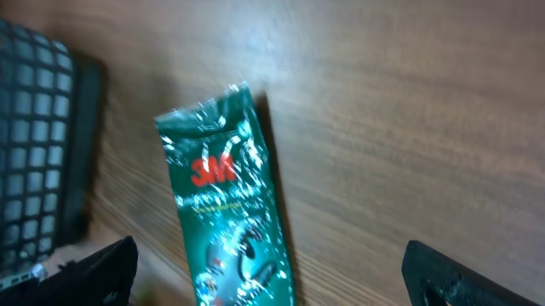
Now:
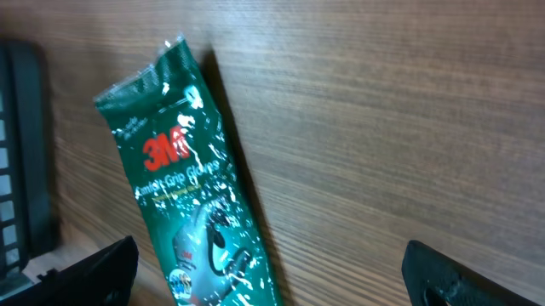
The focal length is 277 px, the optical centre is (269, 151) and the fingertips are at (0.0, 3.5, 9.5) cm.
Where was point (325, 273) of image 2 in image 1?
[338, 289]
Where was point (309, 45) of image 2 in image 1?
[348, 109]
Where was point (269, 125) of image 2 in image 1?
[306, 164]
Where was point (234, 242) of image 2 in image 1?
[263, 256]
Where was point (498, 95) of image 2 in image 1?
[486, 169]
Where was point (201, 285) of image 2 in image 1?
[226, 289]
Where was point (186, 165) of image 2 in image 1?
[231, 186]
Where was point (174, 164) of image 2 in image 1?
[219, 183]
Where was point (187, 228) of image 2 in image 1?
[222, 238]
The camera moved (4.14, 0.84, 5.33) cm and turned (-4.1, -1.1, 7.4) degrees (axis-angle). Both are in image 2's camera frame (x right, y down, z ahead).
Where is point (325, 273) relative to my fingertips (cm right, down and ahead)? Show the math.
In image 1: (338, 289)
Lens distortion: small
Corrected for the turn = (338, 289) rotated by (4.1, 1.1, -7.4) degrees = (357, 256)
Shift in x = 357 - 325 = 32 px
Pixels from centre = 357 - 269 = 88 px
Depth = (focal length × move right - pixels from centre × move ahead) / shift = (277 × 4.14 - 88 × 5.33) / 32 = (1146.78 - 469.04) / 32 = 677.74 / 32 = 21.2 cm
Right of the camera = (x - centre x) × depth / focal length = (325 - 269) × 21.2 / 277 = 4.3 cm
Down from the camera = (y - centre y) × depth / focal length = (273 - 151) × 21.2 / 277 = 9.3 cm
From the fingertips = (right, down, depth) - fingertips = (4.3, 9.3, 21.2) - (0.0, 3.5, 9.5) = (4.3, 5.8, 11.7) cm
Would the fingertips close on that exact spot? no
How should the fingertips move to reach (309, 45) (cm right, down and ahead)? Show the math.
In image 1: (348, 109)
Lens distortion: small
Corrected for the turn = (348, 109) rotated by (4.1, 1.1, -7.4) degrees = (347, 78)
Shift in x = 347 - 309 = 38 px
Pixels from centre = 347 - 269 = 78 px
Depth = (focal length × move right - pixels from centre × move ahead) / shift = (277 × 4.14 - 78 × 5.33) / 38 = (1146.78 - 415.74) / 38 = 731.04 / 38 = 19.2 cm
Right of the camera = (x - centre x) × depth / focal length = (309 - 269) × 19.2 / 277 = 2.8 cm
Down from the camera = (y - centre y) × depth / focal length = (45 - 151) × 19.2 / 277 = -7.3 cm
From the fingertips = (right, down, depth) - fingertips = (2.8, -7.3, 19.2) - (0.0, 3.5, 9.5) = (2.8, -10.8, 9.7) cm
Would the fingertips close on that exact spot? no
